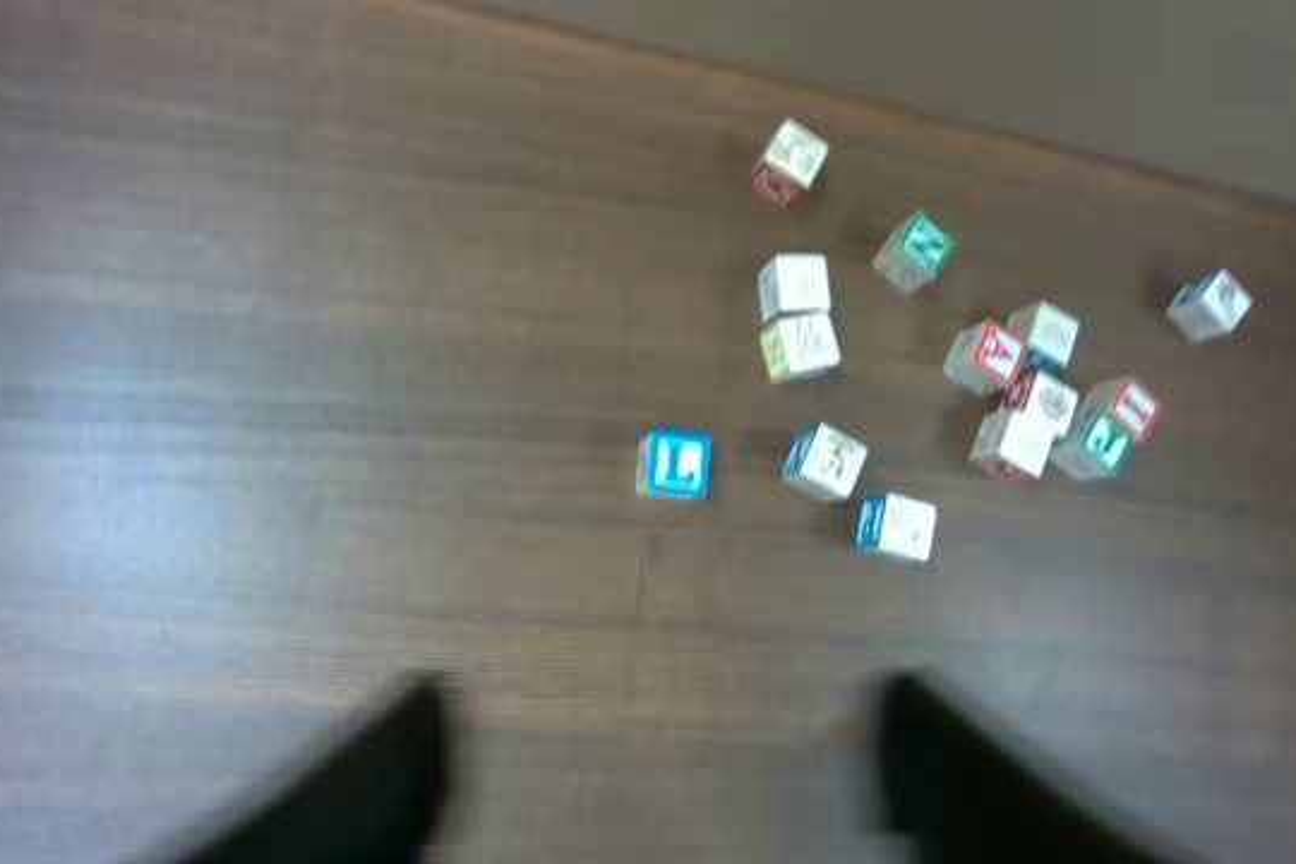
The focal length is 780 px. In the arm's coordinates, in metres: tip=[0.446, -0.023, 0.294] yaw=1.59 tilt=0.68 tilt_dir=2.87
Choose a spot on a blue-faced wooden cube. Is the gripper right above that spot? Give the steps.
Blue-faced wooden cube: at (678, 452)
Going straight down, the gripper lands at: (532, 613)
Offset right in the picture: about 0.067 m
Offset up in the picture: about 0.081 m
Picture right, in the arm's axes = (cos(yaw), sin(yaw)) = (cos(1.59), sin(1.59)) = (-0.019, 1.000)
Picture up, in the arm's axes = (-sin(yaw), cos(yaw)) = (-1.000, -0.019)
Move = offset right * picture right + offset up * picture up = 0.067 * (-0.019, 1.000) + 0.081 * (-1.000, -0.019) = (-0.082, 0.065) m
New position = tip + move = (0.446, -0.023) + (-0.082, 0.065) = (0.364, 0.042) m
Length of the move = sqrt((-0.082)^2 + 0.065^2) = 0.105 m
Lined up (within 0.02 m)? 0.105 >= 0.02, so no
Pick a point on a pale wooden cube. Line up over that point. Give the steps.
Pale wooden cube: at (795, 277)
Going straight down, the gripper lands at: (532, 613)
Offset right in the picture: about 0.131 m
Offset up in the picture: about 0.180 m
Picture right, in the arm's axes = (cos(yaw), sin(yaw)) = (cos(1.59), sin(1.59)) = (-0.019, 1.000)
Picture up, in the arm's axes = (-sin(yaw), cos(yaw)) = (-1.000, -0.019)
Move = offset right * picture right + offset up * picture up = 0.131 * (-0.019, 1.000) + 0.180 * (-1.000, -0.019) = (-0.182, 0.128) m
New position = tip + move = (0.446, -0.023) + (-0.182, 0.128) = (0.264, 0.105) m
Length of the move = sqrt((-0.182)^2 + 0.128^2) = 0.223 m
Lined up already (within 0.02 m)? 0.223 >= 0.02, so no
